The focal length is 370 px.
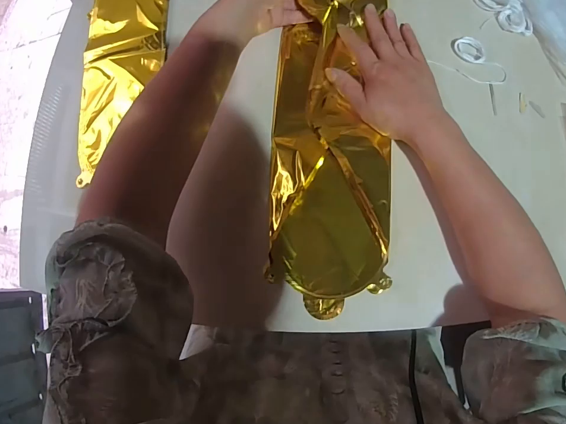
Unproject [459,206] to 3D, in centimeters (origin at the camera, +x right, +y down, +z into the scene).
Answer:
(16.2, -0.1, 31.0)

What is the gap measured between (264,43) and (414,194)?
24.1cm

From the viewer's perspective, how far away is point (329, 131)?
372 mm

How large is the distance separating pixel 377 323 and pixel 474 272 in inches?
4.24

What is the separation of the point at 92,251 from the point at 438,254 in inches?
12.40

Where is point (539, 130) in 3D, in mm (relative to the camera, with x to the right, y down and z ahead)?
(306, -89, 352)

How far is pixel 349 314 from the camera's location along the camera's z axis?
34.9 centimetres

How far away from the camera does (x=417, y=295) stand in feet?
1.136

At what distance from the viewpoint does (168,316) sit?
271 millimetres

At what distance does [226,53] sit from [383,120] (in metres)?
0.164

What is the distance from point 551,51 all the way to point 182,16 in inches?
19.47

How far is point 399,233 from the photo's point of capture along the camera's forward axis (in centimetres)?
35.3

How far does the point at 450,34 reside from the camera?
37.0 centimetres

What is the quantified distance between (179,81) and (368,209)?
212mm

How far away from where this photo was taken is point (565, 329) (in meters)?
0.239

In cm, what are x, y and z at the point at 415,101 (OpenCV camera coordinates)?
(12.7, -10.6, 32.5)

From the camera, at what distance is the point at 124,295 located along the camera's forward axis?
219mm

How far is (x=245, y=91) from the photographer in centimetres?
38.2
